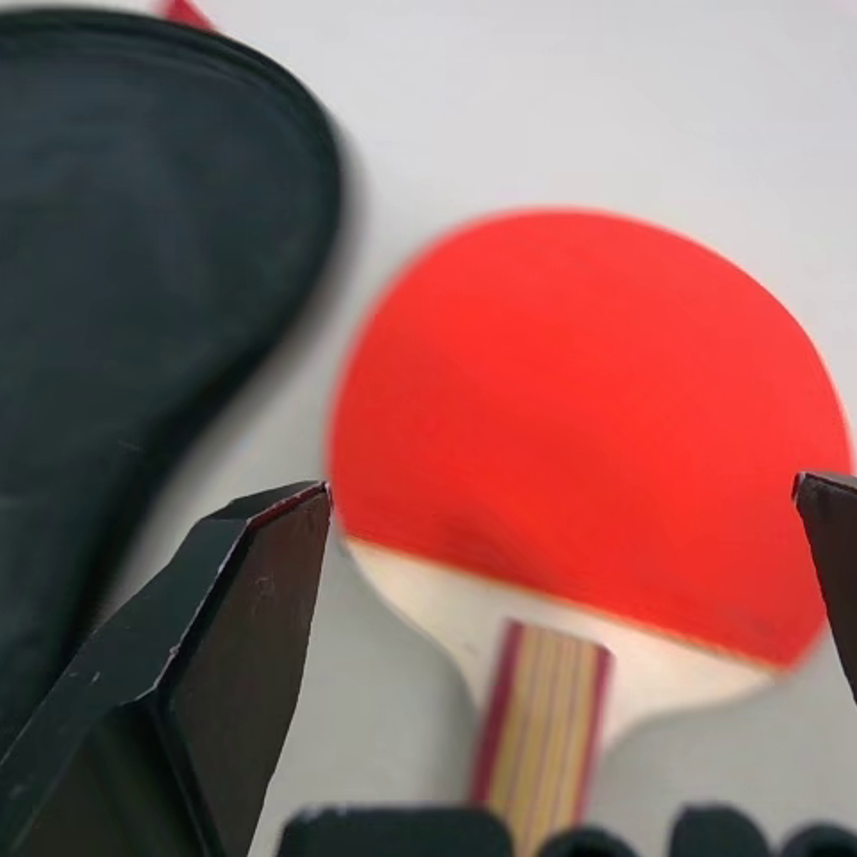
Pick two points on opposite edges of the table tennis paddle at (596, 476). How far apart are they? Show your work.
Real span ≈ 15.1 cm
Edges: (473, 225), (708, 704)
Apparent span = √((708 − 473)² + (704 − 225)²) = 534 px
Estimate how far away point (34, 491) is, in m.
0.161
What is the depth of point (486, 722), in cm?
14.4
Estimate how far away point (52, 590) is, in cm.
15.2
